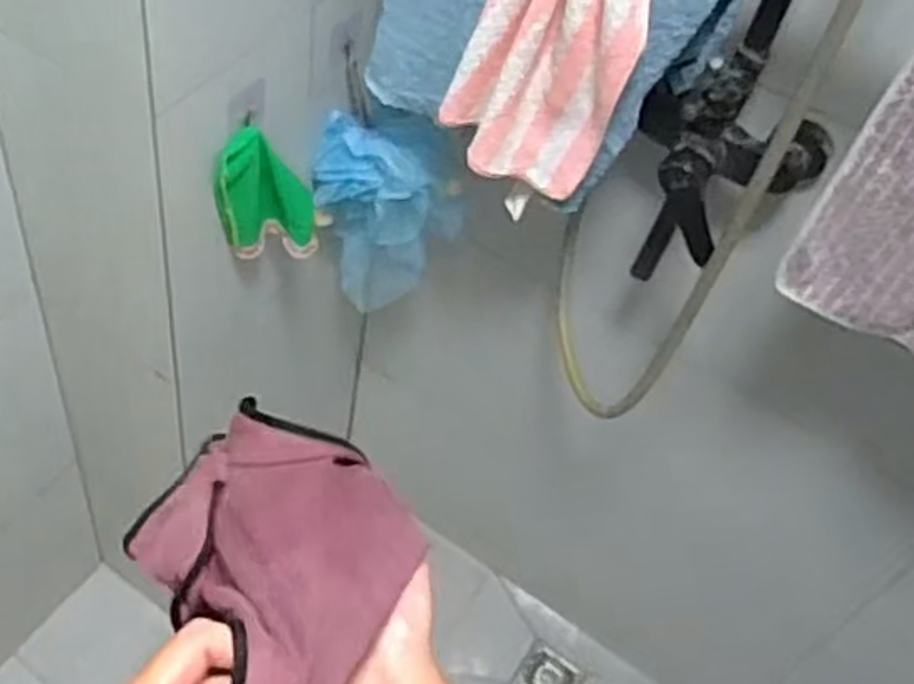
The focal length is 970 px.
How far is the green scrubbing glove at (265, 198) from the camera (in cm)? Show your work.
Opposite edges: (248, 121), (248, 259)
Actual span: about 14.4 cm
Apparent span = 259 - 121 = 138 px
Distance from the camera = focal length * actual span / apparent span = 970 * 14.4 / 138 = 101.2 cm
